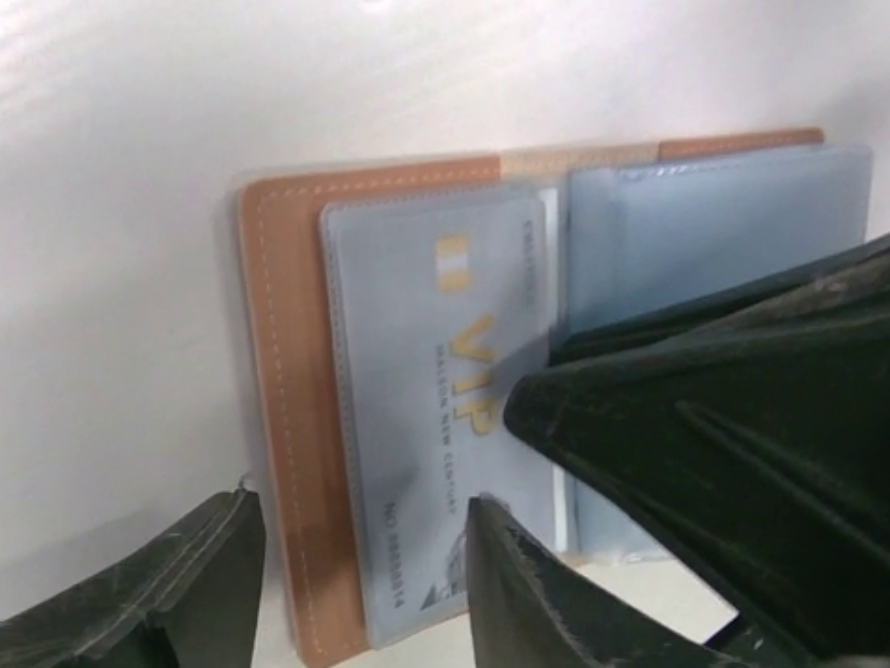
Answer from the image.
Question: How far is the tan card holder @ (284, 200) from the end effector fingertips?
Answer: 0.060 metres.

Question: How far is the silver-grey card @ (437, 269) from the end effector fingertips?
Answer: 0.054 metres.

